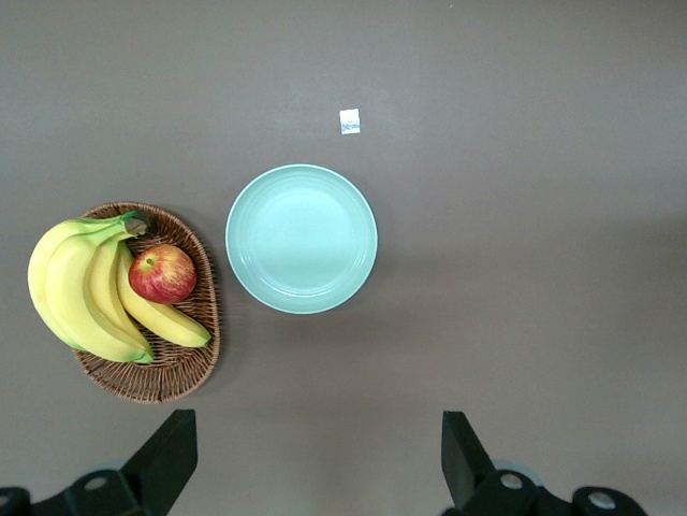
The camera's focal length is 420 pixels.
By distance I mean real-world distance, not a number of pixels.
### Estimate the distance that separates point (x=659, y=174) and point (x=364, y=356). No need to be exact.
about 47 cm

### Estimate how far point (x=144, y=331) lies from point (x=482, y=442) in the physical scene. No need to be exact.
about 52 cm

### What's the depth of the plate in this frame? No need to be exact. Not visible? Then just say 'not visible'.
about 56 cm

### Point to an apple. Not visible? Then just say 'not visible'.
(x=162, y=273)

